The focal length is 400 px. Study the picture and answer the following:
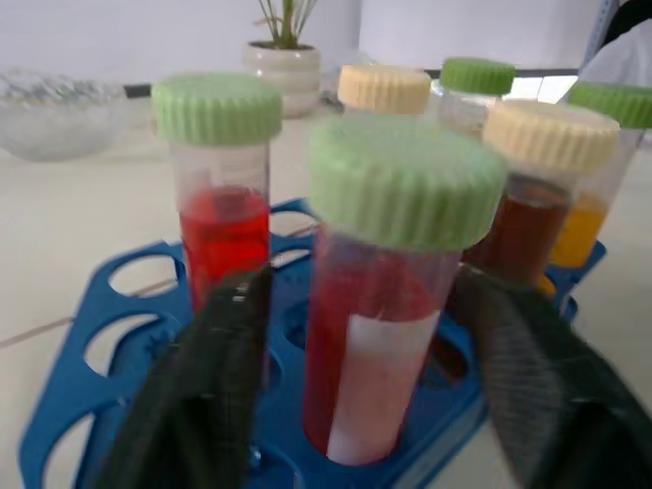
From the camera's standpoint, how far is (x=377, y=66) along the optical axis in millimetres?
158

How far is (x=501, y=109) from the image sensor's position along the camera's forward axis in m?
0.115

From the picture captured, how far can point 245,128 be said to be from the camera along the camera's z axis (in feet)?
0.336

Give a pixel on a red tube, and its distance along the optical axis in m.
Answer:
(382, 307), 0.073 m

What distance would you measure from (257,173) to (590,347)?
0.290 ft

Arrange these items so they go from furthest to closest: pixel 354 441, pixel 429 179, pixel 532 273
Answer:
pixel 532 273, pixel 354 441, pixel 429 179

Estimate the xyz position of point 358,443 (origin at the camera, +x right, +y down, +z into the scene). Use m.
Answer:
(0.007, 0.045, 0.092)

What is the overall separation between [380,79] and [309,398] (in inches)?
4.23

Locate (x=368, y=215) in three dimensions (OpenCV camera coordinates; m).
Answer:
(0.007, -0.005, 0.064)

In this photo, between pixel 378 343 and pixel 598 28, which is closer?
pixel 378 343

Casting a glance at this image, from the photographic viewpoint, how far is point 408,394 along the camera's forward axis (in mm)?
88

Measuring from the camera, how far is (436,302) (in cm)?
7.4

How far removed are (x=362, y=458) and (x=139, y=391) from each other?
5.7cm

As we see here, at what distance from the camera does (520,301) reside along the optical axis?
0.077m

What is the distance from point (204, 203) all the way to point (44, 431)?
68mm

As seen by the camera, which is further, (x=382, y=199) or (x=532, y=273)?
(x=532, y=273)

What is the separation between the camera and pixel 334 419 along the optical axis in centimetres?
9.0

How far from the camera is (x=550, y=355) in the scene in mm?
64
